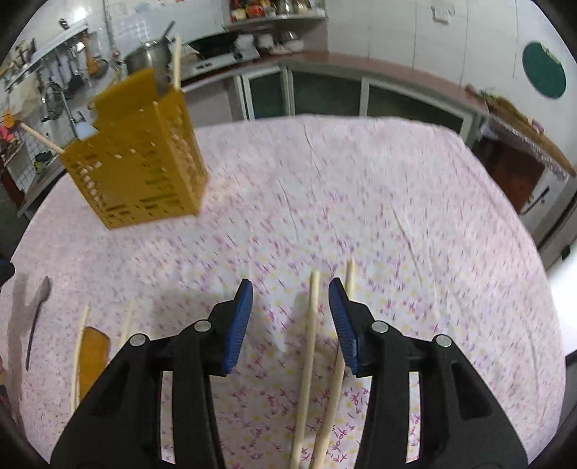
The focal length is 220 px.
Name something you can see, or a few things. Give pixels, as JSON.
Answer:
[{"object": "metal spoon", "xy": [38, 314]}]

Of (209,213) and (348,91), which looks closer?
(209,213)

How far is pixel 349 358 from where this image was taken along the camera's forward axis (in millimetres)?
70

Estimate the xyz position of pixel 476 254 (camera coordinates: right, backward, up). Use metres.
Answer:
(0.193, -0.167, -0.025)

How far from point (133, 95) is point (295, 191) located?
0.763 ft

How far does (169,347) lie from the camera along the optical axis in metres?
0.066

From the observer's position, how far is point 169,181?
0.651 ft

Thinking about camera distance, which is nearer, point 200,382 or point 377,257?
point 200,382

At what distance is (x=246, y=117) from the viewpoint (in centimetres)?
110.3

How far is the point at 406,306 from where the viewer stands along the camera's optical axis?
0.150 m

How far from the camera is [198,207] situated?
0.772 ft

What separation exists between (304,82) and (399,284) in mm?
1262

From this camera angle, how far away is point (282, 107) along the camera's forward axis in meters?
1.252

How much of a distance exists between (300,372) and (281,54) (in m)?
1.752

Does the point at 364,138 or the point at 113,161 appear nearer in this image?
the point at 113,161

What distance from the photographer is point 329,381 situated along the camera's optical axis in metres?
0.123

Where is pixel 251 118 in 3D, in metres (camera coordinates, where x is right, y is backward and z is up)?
(-0.208, -1.137, 0.627)

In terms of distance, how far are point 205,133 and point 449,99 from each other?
87.5 centimetres
